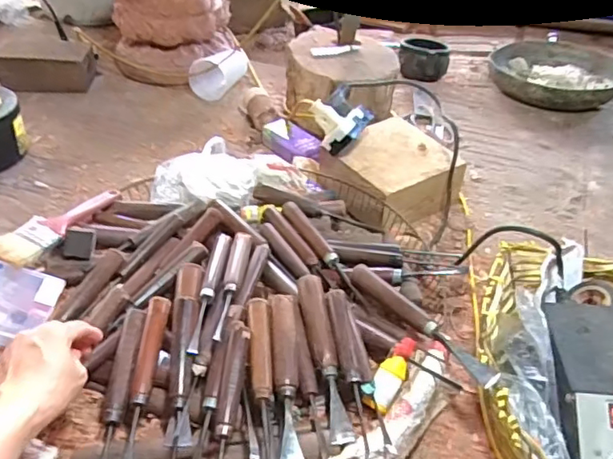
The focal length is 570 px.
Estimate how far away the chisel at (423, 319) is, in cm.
58.2
